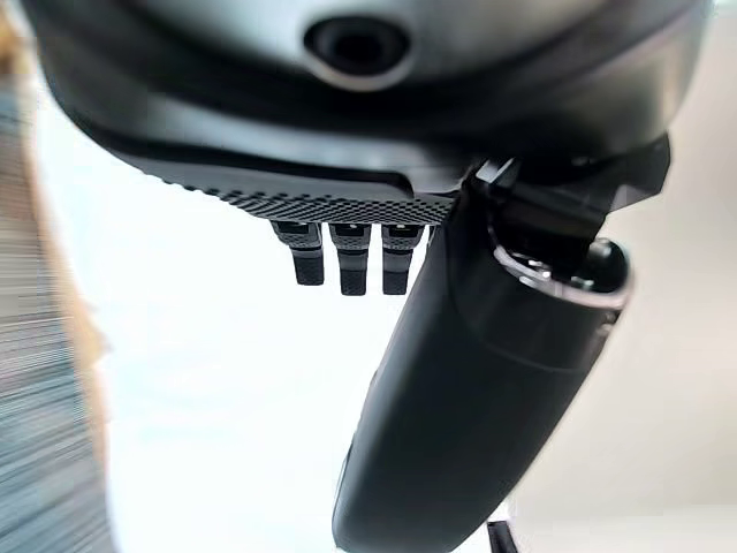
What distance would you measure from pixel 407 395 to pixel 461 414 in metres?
0.011

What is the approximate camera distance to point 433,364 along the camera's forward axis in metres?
0.066

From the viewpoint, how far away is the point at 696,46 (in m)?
0.048

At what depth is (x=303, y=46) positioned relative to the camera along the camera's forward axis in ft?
0.135

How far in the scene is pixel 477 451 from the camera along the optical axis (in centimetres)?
7.2

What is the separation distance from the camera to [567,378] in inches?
2.47

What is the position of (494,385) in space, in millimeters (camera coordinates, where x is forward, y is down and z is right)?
(65, 18, 20)

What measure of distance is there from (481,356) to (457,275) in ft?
0.050

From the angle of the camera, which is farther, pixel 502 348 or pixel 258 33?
pixel 502 348

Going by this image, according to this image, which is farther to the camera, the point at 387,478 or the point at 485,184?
the point at 387,478

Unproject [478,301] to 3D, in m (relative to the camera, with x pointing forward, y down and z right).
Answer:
(0.060, 0.002, 0.016)

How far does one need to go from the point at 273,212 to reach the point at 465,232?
0.048 meters

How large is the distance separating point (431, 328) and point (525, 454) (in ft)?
0.113

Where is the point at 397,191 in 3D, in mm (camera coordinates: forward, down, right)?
(64, -18, 2)

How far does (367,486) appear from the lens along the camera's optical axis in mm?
82

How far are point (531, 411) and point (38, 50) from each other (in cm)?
9.3

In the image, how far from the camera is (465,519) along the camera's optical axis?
0.081 meters

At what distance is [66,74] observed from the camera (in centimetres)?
4.4

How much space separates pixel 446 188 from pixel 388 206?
0.057 ft

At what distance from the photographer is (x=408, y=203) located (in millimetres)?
73
